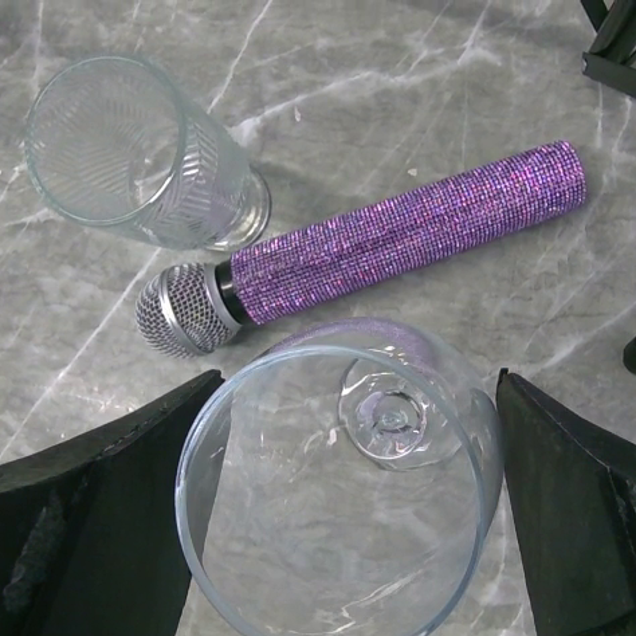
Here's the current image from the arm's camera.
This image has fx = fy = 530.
Input: Quick check: width of the microphone at pixel (192,307)?
Output: 3.8 cm wide.
Input: Tell me the actual length of the microphone at pixel (192,307).
Output: 23.5 cm, roughly.
